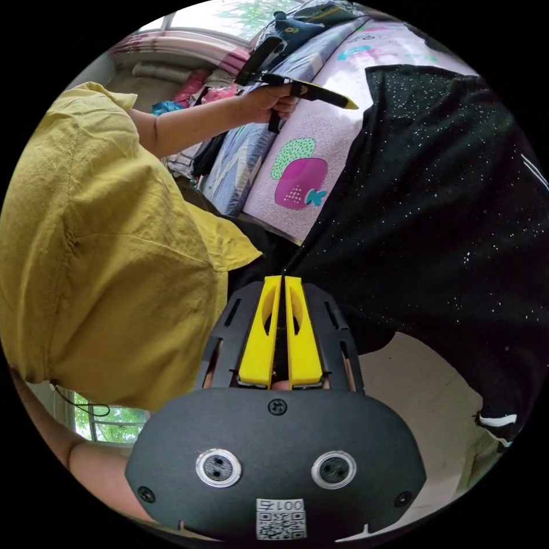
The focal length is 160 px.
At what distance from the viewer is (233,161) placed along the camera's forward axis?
46.8 centimetres

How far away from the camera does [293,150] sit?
0.311 meters

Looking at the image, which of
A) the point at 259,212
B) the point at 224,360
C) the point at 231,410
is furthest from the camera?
the point at 259,212

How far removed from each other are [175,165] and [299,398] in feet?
5.562

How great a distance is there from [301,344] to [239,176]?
47.3 cm

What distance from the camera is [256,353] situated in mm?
67

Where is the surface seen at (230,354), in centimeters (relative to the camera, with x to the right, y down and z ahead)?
(-1.9, 3.5, 6.5)

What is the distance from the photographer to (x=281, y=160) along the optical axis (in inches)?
13.47

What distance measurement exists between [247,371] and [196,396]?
0.023m

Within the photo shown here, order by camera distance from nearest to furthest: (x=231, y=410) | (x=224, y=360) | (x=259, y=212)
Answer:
(x=231, y=410)
(x=224, y=360)
(x=259, y=212)

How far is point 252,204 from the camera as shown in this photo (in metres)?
0.420

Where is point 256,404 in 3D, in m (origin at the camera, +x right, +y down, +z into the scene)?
(-0.006, 0.043, 0.043)

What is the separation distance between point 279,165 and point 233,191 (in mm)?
156

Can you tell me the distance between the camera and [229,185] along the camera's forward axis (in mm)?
448

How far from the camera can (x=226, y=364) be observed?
0.061 metres

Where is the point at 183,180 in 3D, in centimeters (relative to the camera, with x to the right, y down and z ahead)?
(-83.2, -86.5, 120.9)

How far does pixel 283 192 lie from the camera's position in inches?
12.68

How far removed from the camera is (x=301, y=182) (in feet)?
0.929

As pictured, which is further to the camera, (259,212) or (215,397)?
(259,212)

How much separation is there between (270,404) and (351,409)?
2.8 centimetres

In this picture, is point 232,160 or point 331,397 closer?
point 331,397

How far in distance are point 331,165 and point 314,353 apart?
0.288 meters

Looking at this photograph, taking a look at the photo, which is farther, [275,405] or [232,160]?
[232,160]
